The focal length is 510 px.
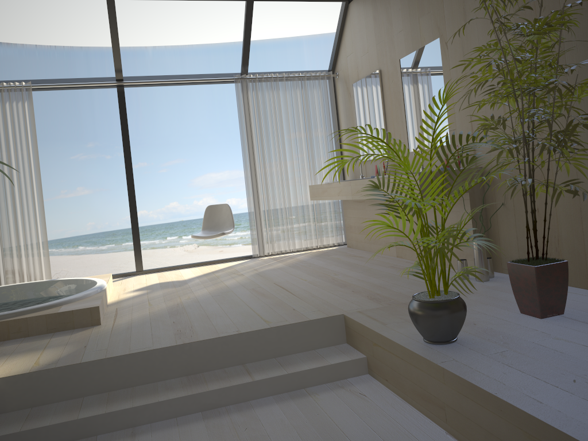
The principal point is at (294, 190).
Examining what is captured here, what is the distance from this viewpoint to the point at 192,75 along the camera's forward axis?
5.74 meters

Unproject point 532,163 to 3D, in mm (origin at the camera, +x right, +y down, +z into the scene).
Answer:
(1202, -134, 2561)

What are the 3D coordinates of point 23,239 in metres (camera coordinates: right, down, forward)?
(-2.72, 0.50, 5.11)

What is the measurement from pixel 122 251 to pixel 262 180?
34.9 feet

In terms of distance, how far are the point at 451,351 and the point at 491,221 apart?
1772mm

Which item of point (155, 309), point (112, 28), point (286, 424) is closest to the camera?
point (286, 424)

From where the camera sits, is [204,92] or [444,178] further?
[204,92]

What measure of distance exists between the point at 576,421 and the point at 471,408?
1.38 ft

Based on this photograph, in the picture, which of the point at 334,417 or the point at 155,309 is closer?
the point at 334,417

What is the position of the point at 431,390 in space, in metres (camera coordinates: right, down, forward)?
(0.57, 0.83, 2.10)

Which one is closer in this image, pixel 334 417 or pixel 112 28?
pixel 334 417

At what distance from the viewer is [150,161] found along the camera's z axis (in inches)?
609

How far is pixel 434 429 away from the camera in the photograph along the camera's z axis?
2.05 meters

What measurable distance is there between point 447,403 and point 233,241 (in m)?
14.2

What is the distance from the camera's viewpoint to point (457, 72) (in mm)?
3904

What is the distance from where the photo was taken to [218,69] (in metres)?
15.9

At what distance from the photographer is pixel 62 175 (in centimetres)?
1452

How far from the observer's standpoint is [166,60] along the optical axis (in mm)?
15653

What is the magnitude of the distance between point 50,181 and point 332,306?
1327 centimetres

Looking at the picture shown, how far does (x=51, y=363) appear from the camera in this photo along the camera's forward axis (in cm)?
260

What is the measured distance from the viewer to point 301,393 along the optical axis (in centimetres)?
254

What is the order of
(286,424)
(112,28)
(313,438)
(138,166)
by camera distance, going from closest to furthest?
(313,438) < (286,424) < (112,28) < (138,166)

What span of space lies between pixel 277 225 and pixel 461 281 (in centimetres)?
375
